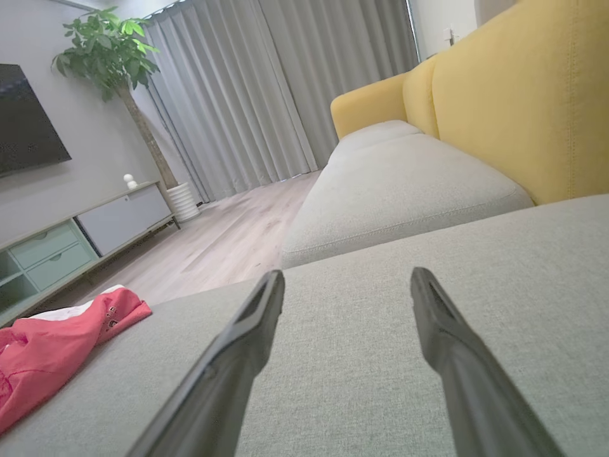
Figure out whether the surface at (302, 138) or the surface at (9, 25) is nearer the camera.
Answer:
the surface at (9, 25)
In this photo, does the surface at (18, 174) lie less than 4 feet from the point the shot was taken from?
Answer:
no
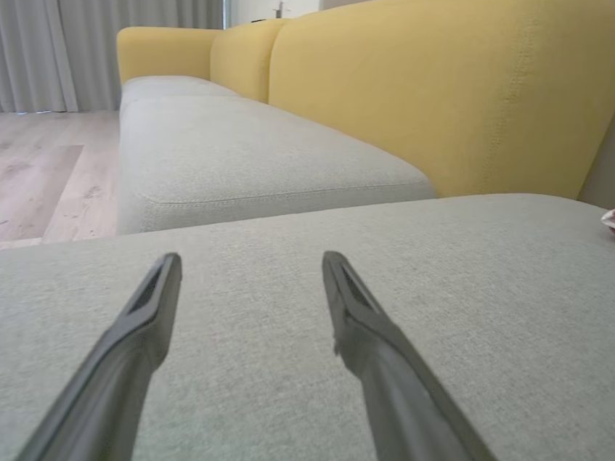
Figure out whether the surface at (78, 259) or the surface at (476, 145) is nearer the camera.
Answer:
the surface at (78, 259)
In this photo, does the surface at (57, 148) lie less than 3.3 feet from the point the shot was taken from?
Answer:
no
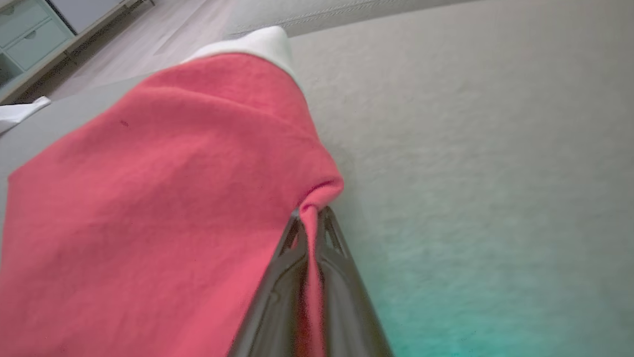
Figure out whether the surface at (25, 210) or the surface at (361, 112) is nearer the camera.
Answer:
the surface at (25, 210)
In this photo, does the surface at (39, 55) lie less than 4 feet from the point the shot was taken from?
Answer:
no
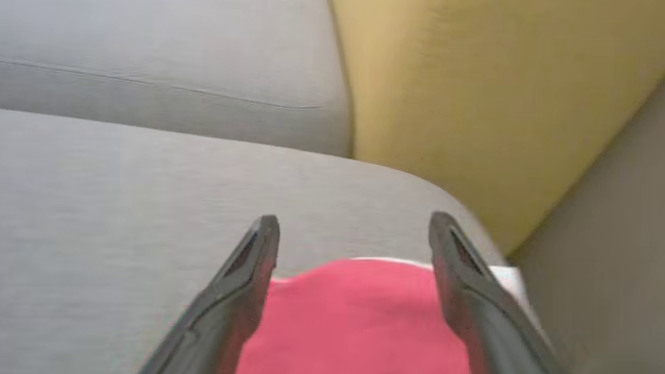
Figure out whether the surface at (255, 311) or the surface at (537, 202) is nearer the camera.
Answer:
the surface at (255, 311)
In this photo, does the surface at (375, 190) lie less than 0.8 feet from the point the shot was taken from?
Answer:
no
